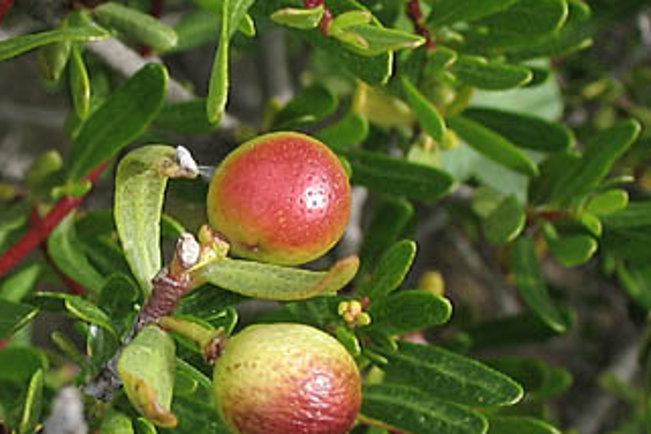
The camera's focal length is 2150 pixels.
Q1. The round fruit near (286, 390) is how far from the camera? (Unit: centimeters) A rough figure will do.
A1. 18 centimeters

